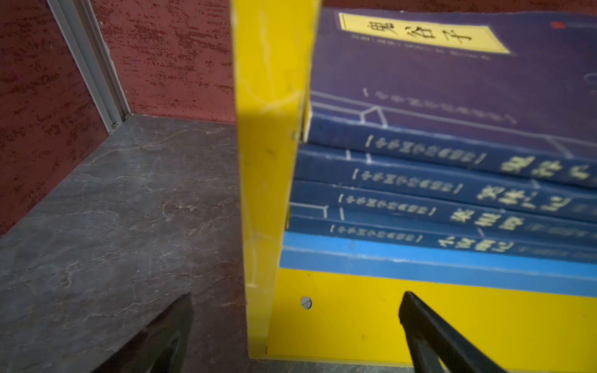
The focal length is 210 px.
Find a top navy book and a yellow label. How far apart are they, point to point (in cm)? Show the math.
Top navy book: pixel (463, 89), depth ~ 7.6 cm
Yellow label: pixel (463, 36), depth ~ 11.7 cm
Difference across the image ~ 5.6 cm
Depth difference = 11.7 - 7.6 = 4.1 cm
Total distance = sqrt(difference across the image**2 + depth difference**2) = sqrt(5.6**2 + 4.1**2) = 6.9 cm
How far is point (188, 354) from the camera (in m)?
0.157
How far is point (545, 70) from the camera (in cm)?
10.0
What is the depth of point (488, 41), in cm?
11.5
